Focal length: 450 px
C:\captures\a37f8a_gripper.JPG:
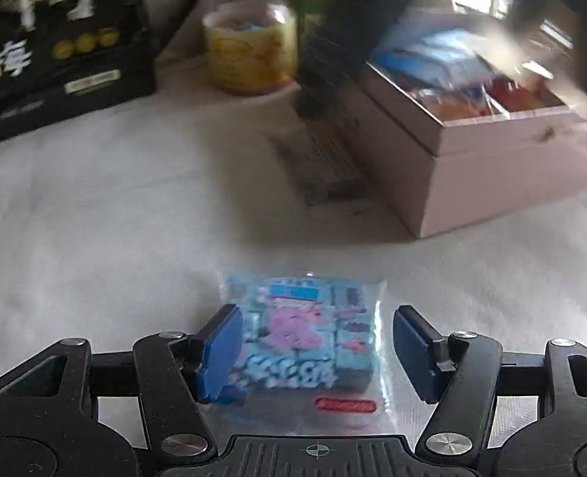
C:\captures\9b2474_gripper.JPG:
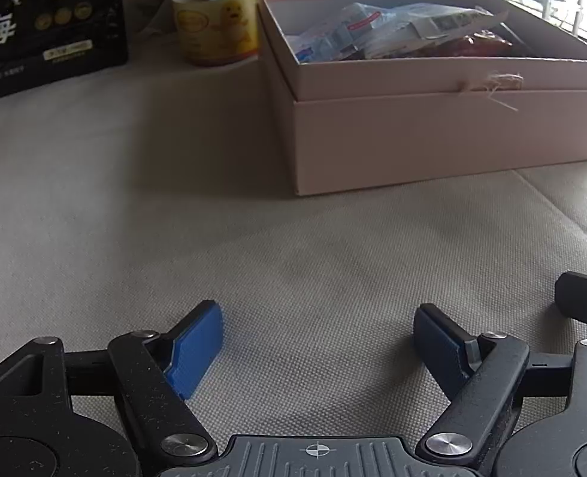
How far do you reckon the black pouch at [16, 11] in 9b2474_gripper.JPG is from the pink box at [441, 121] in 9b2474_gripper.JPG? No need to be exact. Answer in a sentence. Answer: The vector from the black pouch at [16, 11] in 9b2474_gripper.JPG to the pink box at [441, 121] in 9b2474_gripper.JPG has a length of 377 mm.
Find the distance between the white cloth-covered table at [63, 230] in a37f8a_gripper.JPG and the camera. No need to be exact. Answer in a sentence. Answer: Along the camera's viewing axis, the white cloth-covered table at [63, 230] in a37f8a_gripper.JPG is 236 mm out.
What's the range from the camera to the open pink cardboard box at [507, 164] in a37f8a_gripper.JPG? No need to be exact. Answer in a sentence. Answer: The range from the camera to the open pink cardboard box at [507, 164] in a37f8a_gripper.JPG is 219 mm.
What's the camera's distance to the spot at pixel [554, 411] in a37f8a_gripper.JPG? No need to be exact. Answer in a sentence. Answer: The estimated depth of the spot at pixel [554, 411] in a37f8a_gripper.JPG from the camera is 64 mm.
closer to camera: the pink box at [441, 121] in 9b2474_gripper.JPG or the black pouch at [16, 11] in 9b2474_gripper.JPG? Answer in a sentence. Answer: Of the pink box at [441, 121] in 9b2474_gripper.JPG and the black pouch at [16, 11] in 9b2474_gripper.JPG, nearest the camera position is the pink box.
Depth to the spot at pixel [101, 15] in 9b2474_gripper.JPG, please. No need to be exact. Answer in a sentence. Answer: By my estimate, the spot at pixel [101, 15] in 9b2474_gripper.JPG is 346 mm from the camera.
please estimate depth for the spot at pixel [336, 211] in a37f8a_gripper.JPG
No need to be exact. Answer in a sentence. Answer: From where the picture was taken, the spot at pixel [336, 211] in a37f8a_gripper.JPG is about 253 mm away.
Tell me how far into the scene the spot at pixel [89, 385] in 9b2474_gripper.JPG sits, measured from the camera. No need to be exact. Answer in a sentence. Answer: Relative to the camera, the spot at pixel [89, 385] in 9b2474_gripper.JPG sits at a depth of 91 mm.
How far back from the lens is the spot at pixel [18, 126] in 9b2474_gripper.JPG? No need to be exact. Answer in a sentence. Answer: The distance between the lens and the spot at pixel [18, 126] in 9b2474_gripper.JPG is 295 mm.
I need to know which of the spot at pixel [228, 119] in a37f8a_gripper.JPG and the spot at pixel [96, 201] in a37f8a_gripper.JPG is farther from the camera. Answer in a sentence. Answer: Measured from the camera, the farther of the spot at pixel [228, 119] in a37f8a_gripper.JPG and the spot at pixel [96, 201] in a37f8a_gripper.JPG is the spot at pixel [228, 119] in a37f8a_gripper.JPG.
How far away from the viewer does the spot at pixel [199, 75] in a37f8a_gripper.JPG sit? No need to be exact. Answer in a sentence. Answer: The distance between the lens and the spot at pixel [199, 75] in a37f8a_gripper.JPG is 400 mm.
